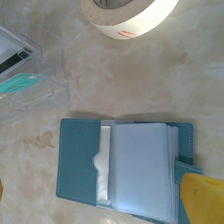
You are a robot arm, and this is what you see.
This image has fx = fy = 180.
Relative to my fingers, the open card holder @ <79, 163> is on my left.
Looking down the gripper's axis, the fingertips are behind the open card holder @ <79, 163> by 12 cm.
